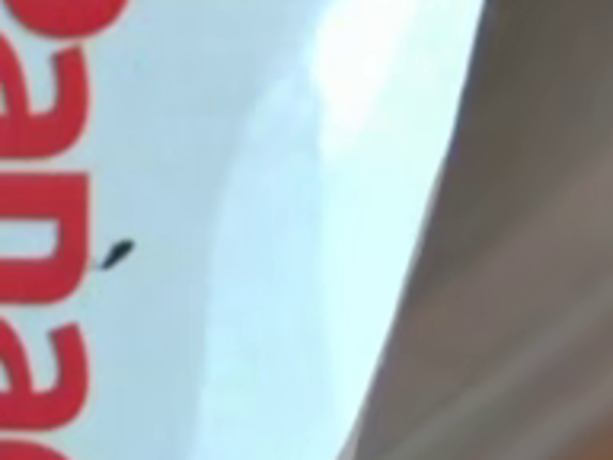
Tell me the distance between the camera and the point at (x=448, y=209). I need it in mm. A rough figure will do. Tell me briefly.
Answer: About 320 millimeters from the camera.
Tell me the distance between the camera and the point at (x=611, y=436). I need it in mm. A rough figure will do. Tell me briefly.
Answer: About 333 millimeters from the camera.
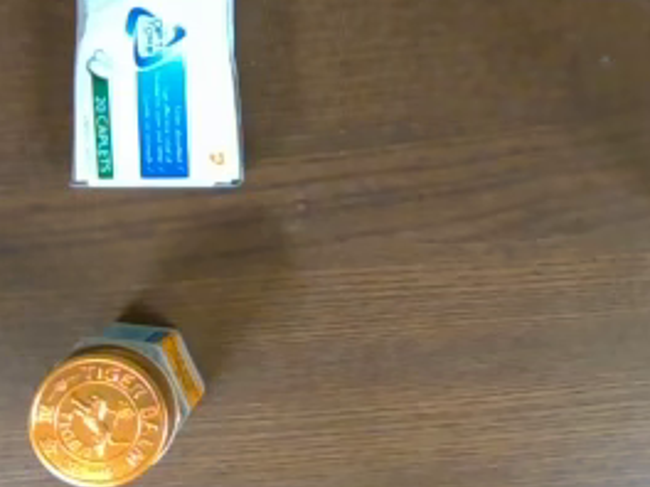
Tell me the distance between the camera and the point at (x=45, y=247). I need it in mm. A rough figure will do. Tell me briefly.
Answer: About 282 millimeters from the camera.
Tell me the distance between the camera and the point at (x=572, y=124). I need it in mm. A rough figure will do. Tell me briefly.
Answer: About 273 millimeters from the camera.
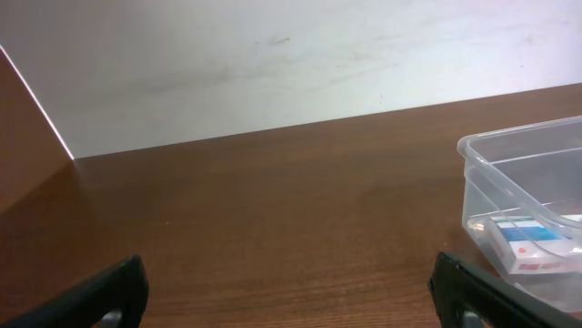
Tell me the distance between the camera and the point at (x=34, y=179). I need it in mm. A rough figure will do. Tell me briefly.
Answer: About 579 millimeters from the camera.
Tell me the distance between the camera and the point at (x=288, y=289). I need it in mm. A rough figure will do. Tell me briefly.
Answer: About 286 millimeters from the camera.
